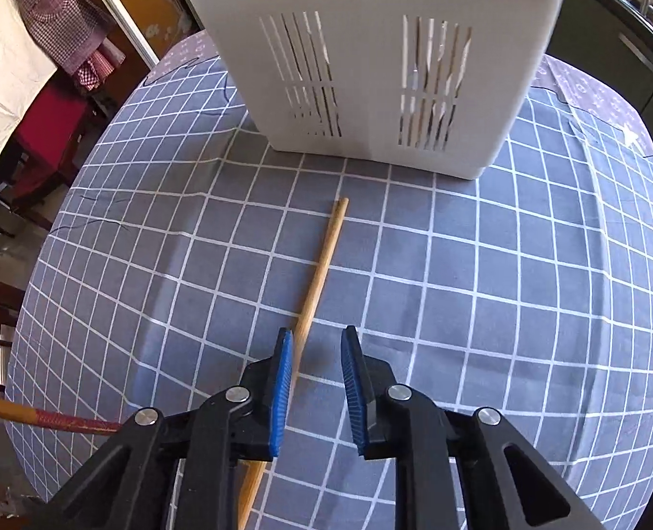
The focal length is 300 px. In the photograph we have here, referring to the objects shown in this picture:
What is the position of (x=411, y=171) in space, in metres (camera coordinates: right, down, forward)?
(0.049, -0.053, 0.158)

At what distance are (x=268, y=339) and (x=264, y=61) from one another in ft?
0.424

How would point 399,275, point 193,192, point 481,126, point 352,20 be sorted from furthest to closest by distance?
point 193,192, point 399,275, point 481,126, point 352,20

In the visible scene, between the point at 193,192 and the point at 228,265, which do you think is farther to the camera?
the point at 193,192

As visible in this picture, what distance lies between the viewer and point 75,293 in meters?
0.169

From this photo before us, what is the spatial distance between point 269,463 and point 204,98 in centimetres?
26.9

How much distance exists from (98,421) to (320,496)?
5.54 inches

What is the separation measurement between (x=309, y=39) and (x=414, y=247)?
0.107 meters

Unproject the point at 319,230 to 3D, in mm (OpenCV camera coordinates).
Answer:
(-3, -18, 154)

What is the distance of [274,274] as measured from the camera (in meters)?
0.150

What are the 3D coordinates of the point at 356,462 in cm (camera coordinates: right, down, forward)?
(1.5, 9.2, 11.5)

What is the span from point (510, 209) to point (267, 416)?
157mm

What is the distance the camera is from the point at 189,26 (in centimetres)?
103.4

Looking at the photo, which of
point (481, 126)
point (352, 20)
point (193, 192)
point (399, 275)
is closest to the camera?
point (352, 20)

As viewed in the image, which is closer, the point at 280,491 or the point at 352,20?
the point at 352,20

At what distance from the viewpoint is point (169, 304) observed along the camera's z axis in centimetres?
15.3

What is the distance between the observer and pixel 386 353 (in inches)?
5.12

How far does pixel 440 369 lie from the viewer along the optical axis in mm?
124

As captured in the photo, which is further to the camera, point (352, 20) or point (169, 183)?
point (169, 183)

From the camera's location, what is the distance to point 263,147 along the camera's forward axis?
0.179 m

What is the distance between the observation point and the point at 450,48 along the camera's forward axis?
76 mm

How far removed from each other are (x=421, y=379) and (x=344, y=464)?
5.4 cm

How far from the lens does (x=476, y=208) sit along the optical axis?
5.74 inches
